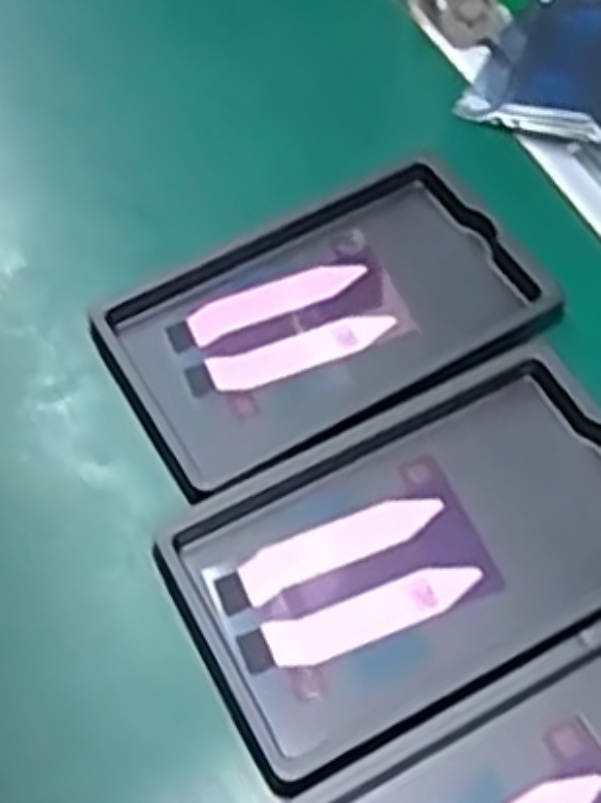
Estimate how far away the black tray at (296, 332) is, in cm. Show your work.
Edge pixels: (133, 410), (499, 227)
Physical span: about 15.6 cm
Apparent span = sqrt((499 - 133)^2 + (410 - 227)^2) = 409 px
Focal length: about 1190 px
Depth = focal length * physical span / apparent span = 1190 * 15.6 / 409 = 45.4 cm
